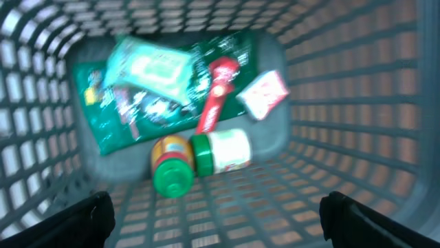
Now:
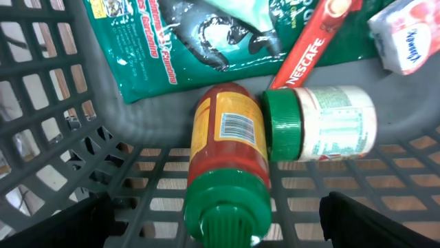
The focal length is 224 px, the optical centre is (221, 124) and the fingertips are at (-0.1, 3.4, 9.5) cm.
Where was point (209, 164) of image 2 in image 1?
[162, 159]
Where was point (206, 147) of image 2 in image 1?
[160, 155]
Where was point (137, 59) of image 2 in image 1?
[112, 126]
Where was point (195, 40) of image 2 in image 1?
[149, 111]
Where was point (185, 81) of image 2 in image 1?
[143, 136]
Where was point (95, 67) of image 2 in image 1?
[81, 133]
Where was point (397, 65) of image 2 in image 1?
[254, 116]
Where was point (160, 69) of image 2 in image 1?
[127, 130]
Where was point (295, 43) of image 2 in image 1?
[203, 109]
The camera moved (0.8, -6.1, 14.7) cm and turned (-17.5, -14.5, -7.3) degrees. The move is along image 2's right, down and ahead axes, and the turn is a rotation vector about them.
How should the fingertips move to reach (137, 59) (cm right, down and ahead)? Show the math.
Same point in image 1: (112, 126)
Lens distortion: small
Corrected for the turn = (112, 126) rotated by (17.5, 14.5, 7.3) degrees = (177, 48)
Parallax in x = 177 - 137 = 40 px
Pixels from centre = 177 - 221 = -44 px
Depth = (focal length * move right - pixels from centre * move ahead) / parallax = (224 * 0.8 - (-44) * 14.7) / 40 = (179.2 - (-646.8)) / 40 = 826 / 40 = 20.6 cm
Right of the camera = (x - centre x) * depth / focal length = (137 - 221) * 20.6 / 224 = -7.7 cm
Down from the camera = (y - centre y) * depth / focal length = (59 - 124) * 20.6 / 224 = -6.0 cm
Offset = (right, down, depth) - fingertips = (-7.7, -6.0, 20.6) - (-0.1, 3.4, 9.5) = (-7.6, -9.4, 11.1) cm
Between the fingers? no
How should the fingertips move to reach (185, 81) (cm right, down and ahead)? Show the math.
Same point in image 1: (143, 136)
Lens distortion: small
Corrected for the turn = (143, 136) rotated by (17.5, 14.5, 7.3) degrees = (205, 61)
Parallax in x = 205 - 185 = 20 px
Pixels from centre = 205 - 221 = -16 px
Depth = (focal length * move right - pixels from centre * move ahead) / parallax = (224 * 0.8 - (-16) * 14.7) / 20 = (179.2 - (-235.2)) / 20 = 414.4 / 20 = 20.7 cm
Right of the camera = (x - centre x) * depth / focal length = (185 - 221) * 20.7 / 224 = -3.3 cm
Down from the camera = (y - centre y) * depth / focal length = (81 - 124) * 20.7 / 224 = -4.0 cm
Offset = (right, down, depth) - fingertips = (-3.3, -4.0, 20.7) - (-0.1, 3.4, 9.5) = (-3.2, -7.4, 11.2) cm
Between the fingers? no
